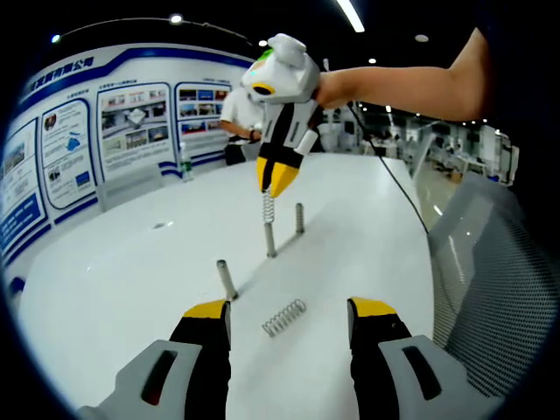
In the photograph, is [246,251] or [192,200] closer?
[246,251]

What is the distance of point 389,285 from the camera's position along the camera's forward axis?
0.671 feet

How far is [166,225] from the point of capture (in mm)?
417

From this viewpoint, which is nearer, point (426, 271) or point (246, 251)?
point (426, 271)

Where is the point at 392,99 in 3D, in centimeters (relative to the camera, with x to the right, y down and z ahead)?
(15.4, -16.6, 19.5)

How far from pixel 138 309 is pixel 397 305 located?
1.110ft

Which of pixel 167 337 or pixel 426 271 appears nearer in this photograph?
pixel 167 337

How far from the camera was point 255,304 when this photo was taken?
20.0 centimetres

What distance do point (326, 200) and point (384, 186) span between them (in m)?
0.27

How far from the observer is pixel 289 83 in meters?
0.16

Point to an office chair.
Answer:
[491, 281]

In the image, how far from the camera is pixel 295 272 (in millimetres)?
251

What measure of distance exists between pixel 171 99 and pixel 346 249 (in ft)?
7.68

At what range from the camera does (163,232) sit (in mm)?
380

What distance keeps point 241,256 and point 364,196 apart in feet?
1.32

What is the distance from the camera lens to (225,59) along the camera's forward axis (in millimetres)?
1882

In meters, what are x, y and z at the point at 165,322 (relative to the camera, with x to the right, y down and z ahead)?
(-0.145, 0.131, 0.163)

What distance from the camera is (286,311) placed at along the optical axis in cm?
18.7
